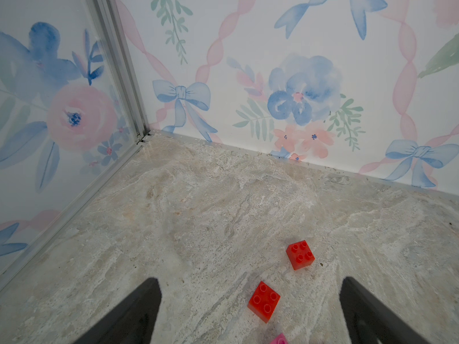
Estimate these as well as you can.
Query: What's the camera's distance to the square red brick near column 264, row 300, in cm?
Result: Approximately 25 centimeters
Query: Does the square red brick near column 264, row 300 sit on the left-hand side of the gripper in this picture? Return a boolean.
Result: False
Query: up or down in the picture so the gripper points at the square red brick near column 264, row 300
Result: Down
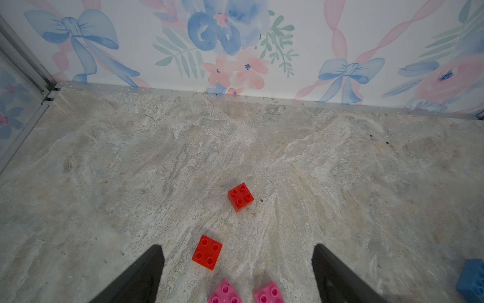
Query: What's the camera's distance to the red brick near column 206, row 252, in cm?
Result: Approximately 23 centimeters
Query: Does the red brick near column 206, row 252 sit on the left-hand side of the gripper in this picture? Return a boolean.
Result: True
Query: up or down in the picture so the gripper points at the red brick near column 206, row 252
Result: Down
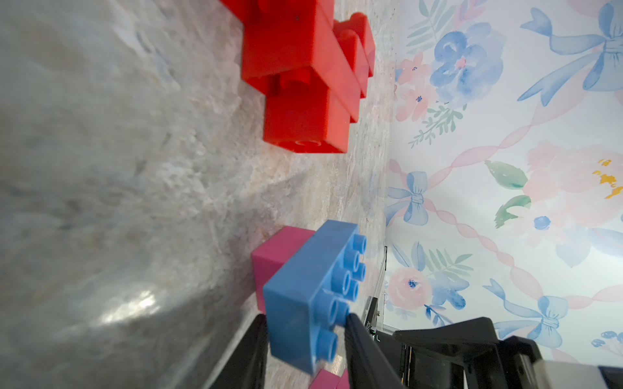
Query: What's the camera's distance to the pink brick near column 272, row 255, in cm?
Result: Approximately 9 centimeters
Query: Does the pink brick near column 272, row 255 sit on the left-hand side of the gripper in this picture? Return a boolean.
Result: True
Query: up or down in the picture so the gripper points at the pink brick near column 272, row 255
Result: Up
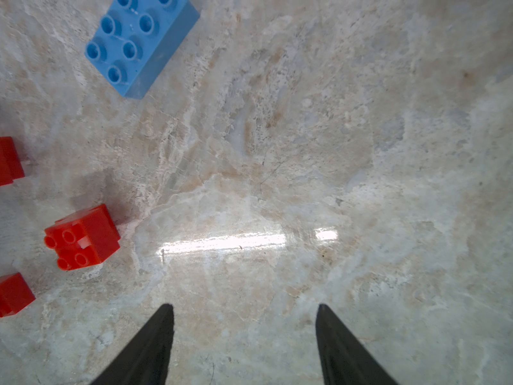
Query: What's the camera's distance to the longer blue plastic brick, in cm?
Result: Approximately 12 centimeters
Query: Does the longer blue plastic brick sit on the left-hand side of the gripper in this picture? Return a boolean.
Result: True
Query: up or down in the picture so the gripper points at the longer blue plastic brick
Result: Up
